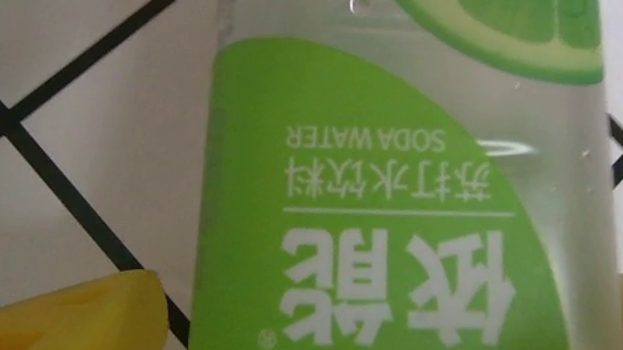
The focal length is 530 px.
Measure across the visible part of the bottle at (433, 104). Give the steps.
True span ≈ 5.2 cm
Opposite edges: (211, 104), (603, 104)
Span in the image = 603 - 211 = 392 px
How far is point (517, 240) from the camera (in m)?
0.061
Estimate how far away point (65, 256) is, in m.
0.108
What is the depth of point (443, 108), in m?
0.062
